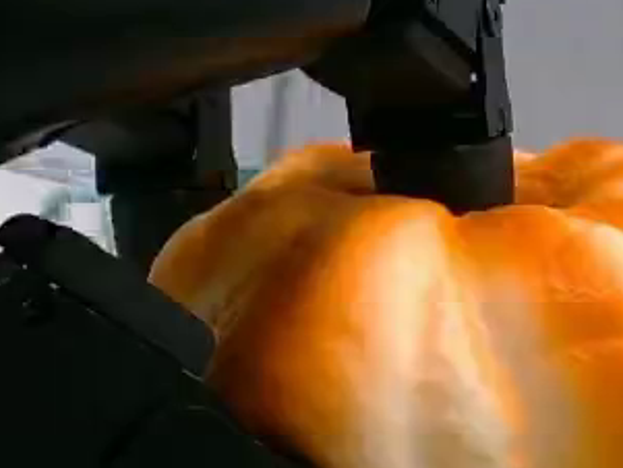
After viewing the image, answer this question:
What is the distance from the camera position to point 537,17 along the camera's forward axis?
0.401 metres

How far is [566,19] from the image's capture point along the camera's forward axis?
39.8 centimetres

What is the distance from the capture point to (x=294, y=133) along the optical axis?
0.470 meters

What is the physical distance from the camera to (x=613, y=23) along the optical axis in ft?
1.285
